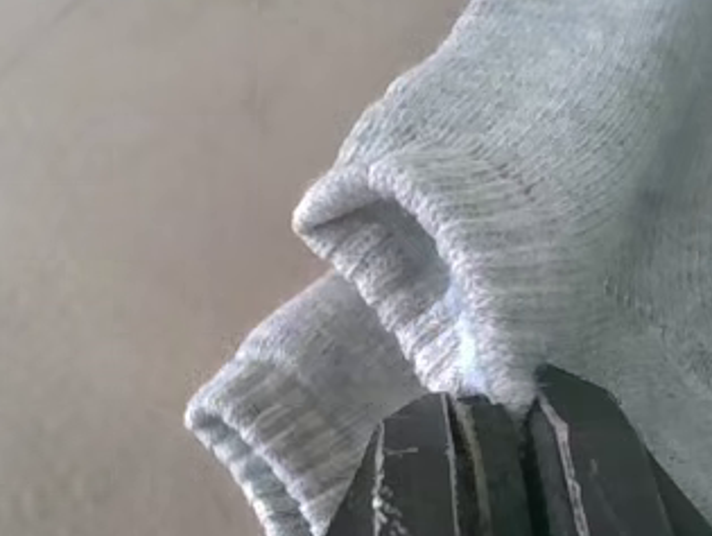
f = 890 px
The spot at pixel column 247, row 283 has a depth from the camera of 156 mm.
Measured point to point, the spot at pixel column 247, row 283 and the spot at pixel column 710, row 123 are 81 mm apart.
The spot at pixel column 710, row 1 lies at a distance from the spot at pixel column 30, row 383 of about 130 mm.
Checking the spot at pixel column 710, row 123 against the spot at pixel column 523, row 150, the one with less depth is the spot at pixel column 523, row 150.
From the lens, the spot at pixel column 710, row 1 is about 155 mm away.
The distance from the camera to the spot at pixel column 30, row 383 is 145 mm.
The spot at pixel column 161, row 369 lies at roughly 146 mm from the camera.
